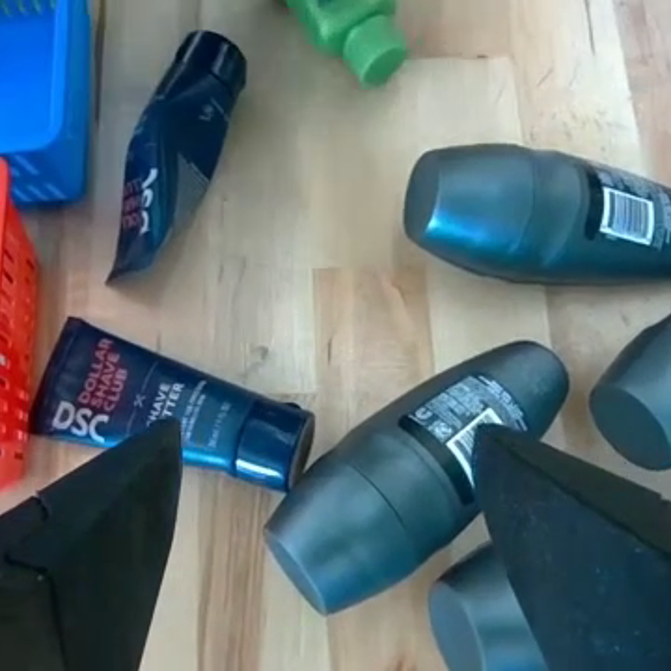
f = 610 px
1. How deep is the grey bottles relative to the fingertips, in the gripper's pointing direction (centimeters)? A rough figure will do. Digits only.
10
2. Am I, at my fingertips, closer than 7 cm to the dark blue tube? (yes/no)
no
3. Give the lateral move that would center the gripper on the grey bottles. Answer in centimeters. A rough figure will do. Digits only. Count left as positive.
-8
